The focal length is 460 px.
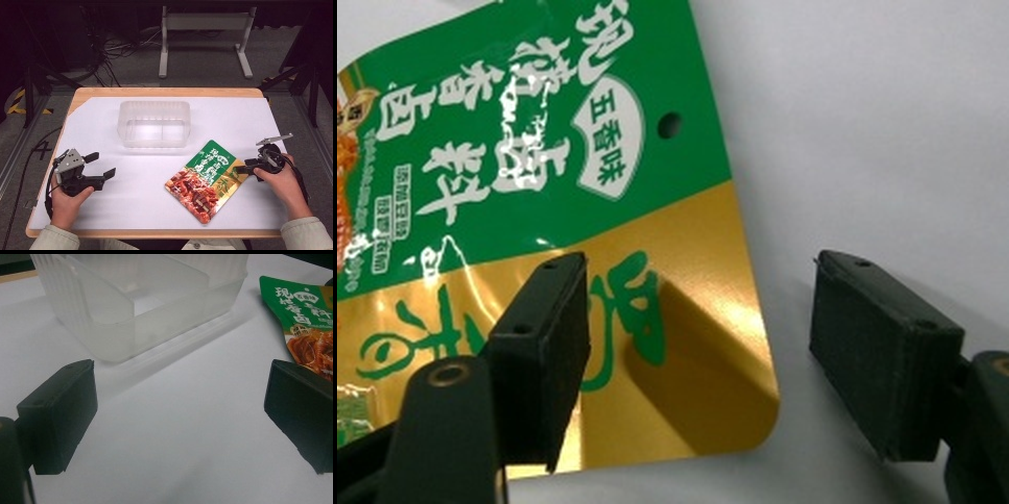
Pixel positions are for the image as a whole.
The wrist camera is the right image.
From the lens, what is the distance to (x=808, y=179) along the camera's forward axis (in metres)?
0.126

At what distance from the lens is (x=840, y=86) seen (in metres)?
0.133

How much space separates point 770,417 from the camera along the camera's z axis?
0.101m

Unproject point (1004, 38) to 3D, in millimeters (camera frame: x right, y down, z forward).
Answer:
(88, -57, 123)

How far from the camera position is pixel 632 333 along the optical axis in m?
0.114

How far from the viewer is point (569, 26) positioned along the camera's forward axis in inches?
5.96

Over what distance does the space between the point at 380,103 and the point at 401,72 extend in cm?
1.4

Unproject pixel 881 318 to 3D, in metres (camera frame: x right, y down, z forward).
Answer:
(0.033, 0.010, 0.072)

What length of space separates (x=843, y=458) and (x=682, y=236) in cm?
6.3

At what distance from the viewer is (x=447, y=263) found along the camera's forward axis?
13.5 cm

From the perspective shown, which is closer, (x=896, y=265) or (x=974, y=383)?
(x=974, y=383)

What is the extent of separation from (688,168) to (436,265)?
82mm

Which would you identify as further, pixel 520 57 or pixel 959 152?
pixel 520 57

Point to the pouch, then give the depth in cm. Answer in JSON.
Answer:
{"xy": [481, 189], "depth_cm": 14.0}

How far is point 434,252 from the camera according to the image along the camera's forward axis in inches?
5.42

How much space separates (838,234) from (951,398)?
57 mm

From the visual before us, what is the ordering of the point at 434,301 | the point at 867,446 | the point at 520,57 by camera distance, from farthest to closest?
1. the point at 520,57
2. the point at 434,301
3. the point at 867,446

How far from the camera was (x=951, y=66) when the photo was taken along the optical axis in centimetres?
12.5
